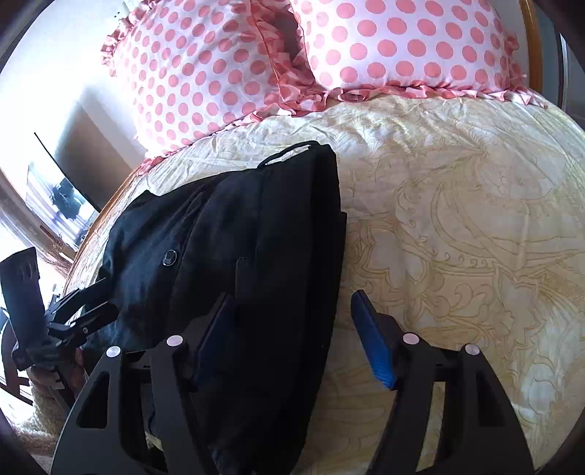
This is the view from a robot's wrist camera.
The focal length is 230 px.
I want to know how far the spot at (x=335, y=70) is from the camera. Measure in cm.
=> It's roughly 28.4cm from the lens.
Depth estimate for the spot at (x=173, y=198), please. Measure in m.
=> Estimated at 0.212m.
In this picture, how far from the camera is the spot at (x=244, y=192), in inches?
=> Maybe 6.3in.
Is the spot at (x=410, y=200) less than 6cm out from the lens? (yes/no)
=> no
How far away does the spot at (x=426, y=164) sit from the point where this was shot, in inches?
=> 6.7in.
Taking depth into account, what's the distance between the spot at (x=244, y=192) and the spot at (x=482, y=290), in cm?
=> Roughly 17.3cm.
